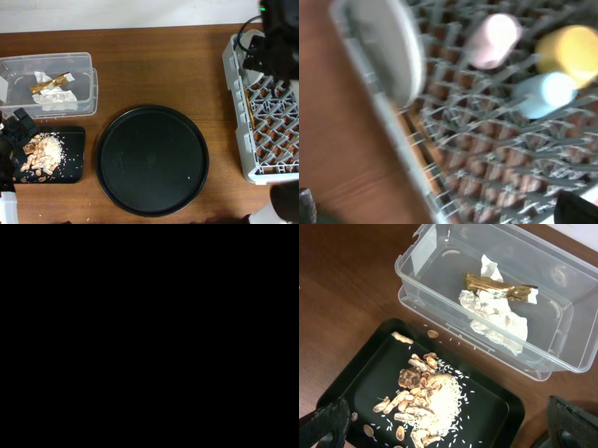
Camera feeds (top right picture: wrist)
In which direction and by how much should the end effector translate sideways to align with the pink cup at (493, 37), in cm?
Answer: right: 9.3 centimeters
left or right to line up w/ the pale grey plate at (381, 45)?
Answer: left
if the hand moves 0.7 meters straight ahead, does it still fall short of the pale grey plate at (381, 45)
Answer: no
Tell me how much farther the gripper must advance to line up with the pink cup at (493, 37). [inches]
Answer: 13.4 inches
